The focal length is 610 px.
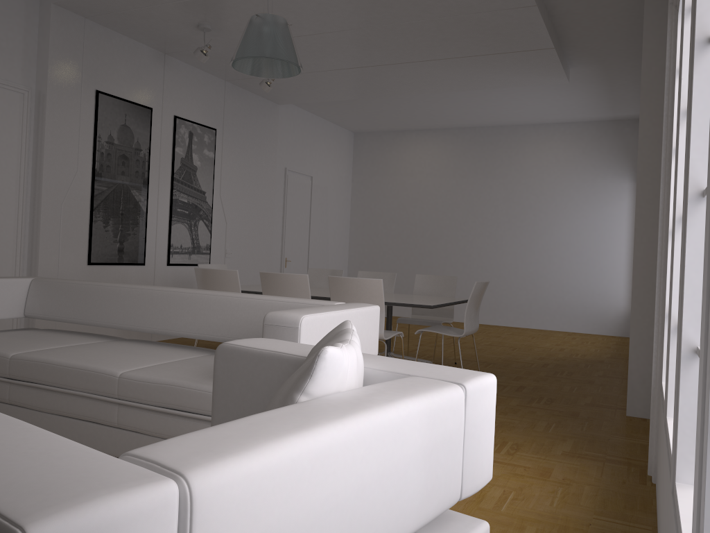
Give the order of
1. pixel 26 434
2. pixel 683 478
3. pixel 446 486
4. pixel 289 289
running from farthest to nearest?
pixel 289 289 > pixel 683 478 > pixel 446 486 > pixel 26 434

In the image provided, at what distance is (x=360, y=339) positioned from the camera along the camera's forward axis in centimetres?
291

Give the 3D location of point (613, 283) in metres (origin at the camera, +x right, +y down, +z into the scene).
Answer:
(4.19, 0.48, 9.95)

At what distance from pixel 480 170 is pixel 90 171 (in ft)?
22.4

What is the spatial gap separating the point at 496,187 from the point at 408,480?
10.1m

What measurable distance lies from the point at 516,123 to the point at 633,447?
7713 millimetres

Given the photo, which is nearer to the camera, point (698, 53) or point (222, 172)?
point (698, 53)

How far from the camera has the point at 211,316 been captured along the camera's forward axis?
3360 millimetres

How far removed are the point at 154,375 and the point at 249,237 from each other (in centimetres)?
607

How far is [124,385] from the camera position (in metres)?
2.77

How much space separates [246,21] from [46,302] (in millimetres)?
3409

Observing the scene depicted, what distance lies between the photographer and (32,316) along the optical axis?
13.0 ft

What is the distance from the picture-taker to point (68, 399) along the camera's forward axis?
2.93m

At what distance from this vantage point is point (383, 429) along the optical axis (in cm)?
102

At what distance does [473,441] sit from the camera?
1.32 metres

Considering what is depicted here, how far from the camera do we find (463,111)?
9887 mm

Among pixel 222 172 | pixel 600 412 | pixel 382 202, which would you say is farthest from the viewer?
pixel 382 202

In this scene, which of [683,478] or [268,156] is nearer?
[683,478]

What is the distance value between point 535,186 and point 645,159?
6045 millimetres

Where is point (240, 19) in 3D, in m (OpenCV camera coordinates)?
(-1.11, -2.26, 5.93)

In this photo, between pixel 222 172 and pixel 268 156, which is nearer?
pixel 222 172

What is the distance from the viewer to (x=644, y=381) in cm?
453

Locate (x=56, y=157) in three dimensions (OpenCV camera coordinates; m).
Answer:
(-2.84, -0.91, 5.85)
